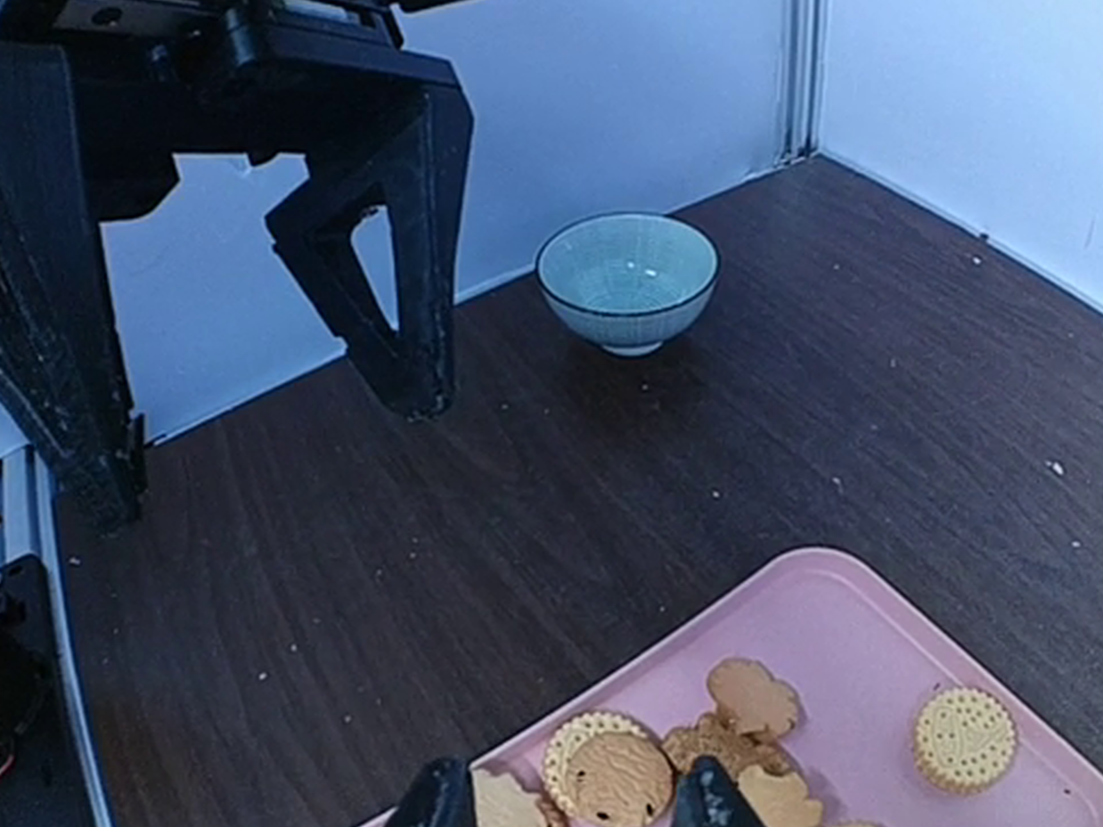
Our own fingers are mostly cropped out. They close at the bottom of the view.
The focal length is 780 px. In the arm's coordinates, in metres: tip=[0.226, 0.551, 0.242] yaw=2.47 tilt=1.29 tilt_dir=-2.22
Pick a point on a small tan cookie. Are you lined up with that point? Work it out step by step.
Small tan cookie: pixel (967, 741)
Spot straight below the gripper: below the image
Gap right in the image ~ 0.152 m
Gap up in the image ~ 0.074 m
Image right, in the arm's axes = (cos(yaw), sin(yaw)) = (cos(2.47), sin(2.47)) = (-0.783, 0.622)
Image up, in the arm's axes = (-sin(yaw), cos(yaw)) = (-0.622, -0.783)
Move = gap right * image right + gap up * image up = 0.152 * (-0.783, 0.622) + 0.074 * (-0.622, -0.783) = (-0.165, 0.037) m
Target = tip + move = (0.226, 0.551) + (-0.165, 0.037) = (0.061, 0.588) m
Distance to move = sqrt((-0.165)**2 + 0.037**2) = 0.169 m
Lined up (within 0.02 m)? 0.169 >= 0.02, so no
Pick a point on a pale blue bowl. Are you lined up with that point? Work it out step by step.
Pale blue bowl: pixel (627, 281)
Spot straight below the gripper: below the image
Gap right in the image ~ 0.026 m
Gap up in the image ~ 0.390 m
Image right, in the arm's axes = (cos(yaw), sin(yaw)) = (cos(2.47), sin(2.47)) = (-0.783, 0.622)
Image up, in the arm's axes = (-sin(yaw), cos(yaw)) = (-0.622, -0.783)
Move = gap right * image right + gap up * image up = 0.026 * (-0.783, 0.622) + 0.390 * (-0.622, -0.783) = (-0.263, -0.289) m
Target = tip + move = (0.226, 0.551) + (-0.263, -0.289) = (-0.037, 0.262) m
Distance to move = sqrt((-0.263)**2 + (-0.289)**2) = 0.391 m
Lined up (within 0.02 m)? 0.391 >= 0.02, so no
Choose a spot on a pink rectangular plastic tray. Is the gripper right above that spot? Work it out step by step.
Pink rectangular plastic tray: pixel (814, 616)
Spot straight below the gripper: below the image
Gap right in the image ~ 0.099 m
Gap up in the image ~ 0.152 m
Image right, in the arm's axes = (cos(yaw), sin(yaw)) = (cos(2.47), sin(2.47)) = (-0.783, 0.622)
Image up, in the arm's axes = (-sin(yaw), cos(yaw)) = (-0.622, -0.783)
Move = gap right * image right + gap up * image up = 0.099 * (-0.783, 0.622) + 0.152 * (-0.622, -0.783) = (-0.172, -0.057) m
Target = tip + move = (0.226, 0.551) + (-0.172, -0.057) = (0.054, 0.494) m
Distance to move = sqrt((-0.172)**2 + (-0.057)**2) = 0.181 m
Lined up (within 0.02 m)? 0.181 >= 0.02, so no
